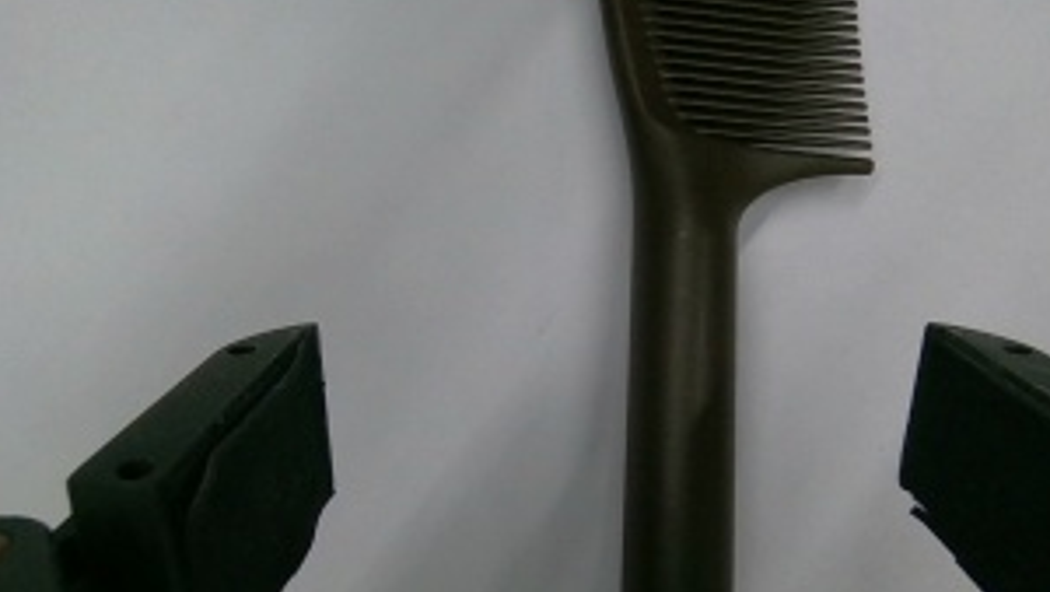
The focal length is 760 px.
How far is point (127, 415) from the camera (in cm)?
14.0
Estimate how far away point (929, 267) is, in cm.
14.8
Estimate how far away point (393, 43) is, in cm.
14.8
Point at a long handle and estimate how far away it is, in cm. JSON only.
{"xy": [680, 390], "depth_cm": 12.7}
